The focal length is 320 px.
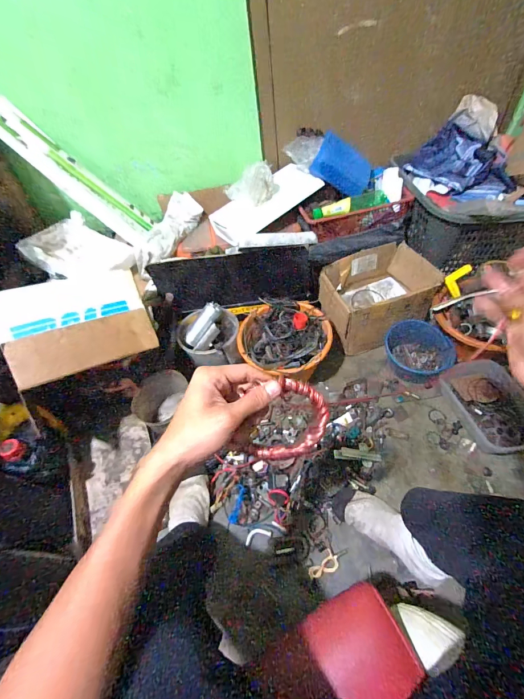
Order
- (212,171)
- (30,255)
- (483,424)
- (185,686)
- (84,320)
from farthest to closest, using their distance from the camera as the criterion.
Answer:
(212,171)
(30,255)
(483,424)
(84,320)
(185,686)

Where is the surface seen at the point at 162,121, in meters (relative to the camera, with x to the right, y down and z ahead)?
(-0.274, -0.640, 0.903)

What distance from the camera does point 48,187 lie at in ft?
3.07

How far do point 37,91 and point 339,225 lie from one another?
80.5 cm

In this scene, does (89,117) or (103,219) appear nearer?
(89,117)

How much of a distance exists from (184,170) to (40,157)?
0.38 meters

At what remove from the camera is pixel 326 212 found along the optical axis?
928mm

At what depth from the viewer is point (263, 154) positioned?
99.9cm

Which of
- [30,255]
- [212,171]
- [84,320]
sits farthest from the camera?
[212,171]

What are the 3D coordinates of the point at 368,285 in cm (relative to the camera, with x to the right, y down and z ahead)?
(35.5, -21.4, 103.7)

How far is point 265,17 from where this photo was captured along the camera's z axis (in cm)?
76.9

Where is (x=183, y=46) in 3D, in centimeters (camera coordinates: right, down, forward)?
(-19.0, -74.6, 78.8)

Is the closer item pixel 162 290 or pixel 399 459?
pixel 399 459

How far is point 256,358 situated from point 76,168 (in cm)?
68.7

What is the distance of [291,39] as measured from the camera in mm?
811

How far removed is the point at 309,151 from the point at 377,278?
0.44 meters

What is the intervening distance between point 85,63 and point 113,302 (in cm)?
56.3

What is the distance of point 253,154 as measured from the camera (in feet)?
3.26

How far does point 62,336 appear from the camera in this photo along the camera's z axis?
664mm

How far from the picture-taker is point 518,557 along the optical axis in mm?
363

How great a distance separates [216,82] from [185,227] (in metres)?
0.39

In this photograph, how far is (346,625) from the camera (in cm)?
47.1
